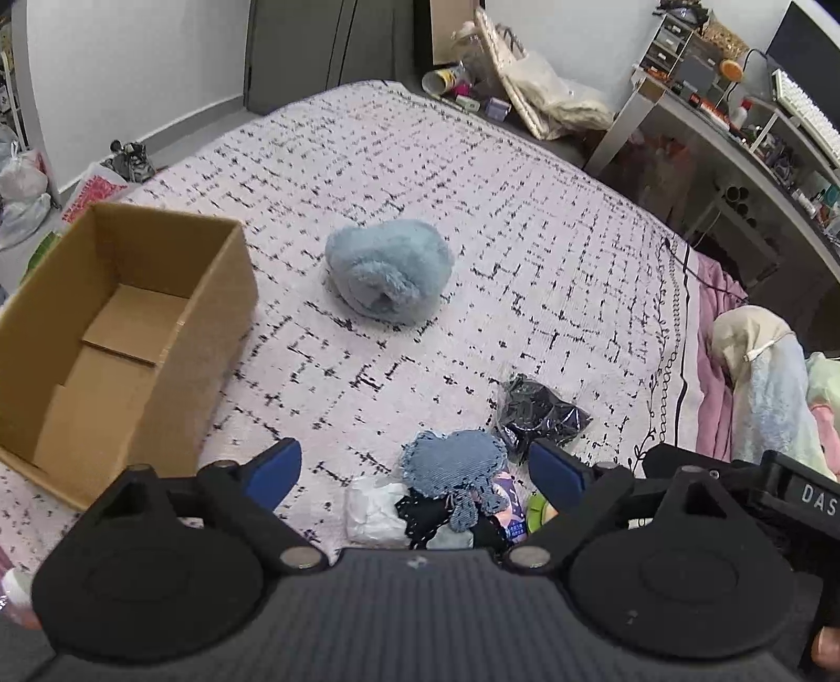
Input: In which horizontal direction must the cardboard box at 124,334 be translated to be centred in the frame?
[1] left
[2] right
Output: 2
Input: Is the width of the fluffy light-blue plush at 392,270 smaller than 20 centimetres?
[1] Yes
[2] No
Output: 1
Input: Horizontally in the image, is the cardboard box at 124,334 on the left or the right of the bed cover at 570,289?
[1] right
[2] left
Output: 2
